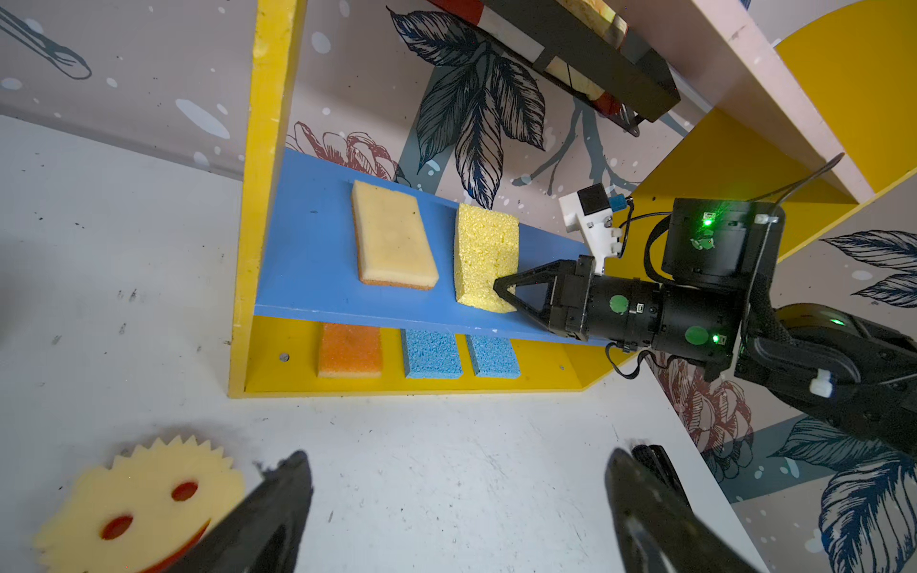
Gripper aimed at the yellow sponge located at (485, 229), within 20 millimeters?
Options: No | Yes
No
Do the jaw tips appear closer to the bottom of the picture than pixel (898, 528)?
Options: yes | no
no
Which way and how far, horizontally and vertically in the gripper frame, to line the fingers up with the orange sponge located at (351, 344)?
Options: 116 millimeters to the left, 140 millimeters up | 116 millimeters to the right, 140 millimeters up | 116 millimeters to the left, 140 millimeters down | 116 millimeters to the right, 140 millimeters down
116 millimeters to the left, 140 millimeters down
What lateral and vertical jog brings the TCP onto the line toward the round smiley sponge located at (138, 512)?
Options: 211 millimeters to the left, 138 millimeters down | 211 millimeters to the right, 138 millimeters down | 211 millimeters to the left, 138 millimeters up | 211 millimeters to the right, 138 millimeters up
211 millimeters to the left, 138 millimeters down
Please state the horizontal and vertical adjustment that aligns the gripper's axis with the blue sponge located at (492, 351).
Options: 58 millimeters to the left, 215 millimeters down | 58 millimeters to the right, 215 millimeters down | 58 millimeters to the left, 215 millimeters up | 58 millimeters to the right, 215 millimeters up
58 millimeters to the right, 215 millimeters down
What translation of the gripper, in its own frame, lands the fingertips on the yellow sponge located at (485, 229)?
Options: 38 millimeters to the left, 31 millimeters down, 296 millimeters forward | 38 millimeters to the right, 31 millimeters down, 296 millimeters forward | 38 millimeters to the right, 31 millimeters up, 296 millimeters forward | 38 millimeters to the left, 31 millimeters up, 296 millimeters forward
38 millimeters to the right, 31 millimeters down, 296 millimeters forward
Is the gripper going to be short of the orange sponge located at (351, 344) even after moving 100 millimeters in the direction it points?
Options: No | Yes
Yes
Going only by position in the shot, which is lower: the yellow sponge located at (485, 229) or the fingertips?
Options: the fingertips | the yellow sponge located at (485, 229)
the fingertips
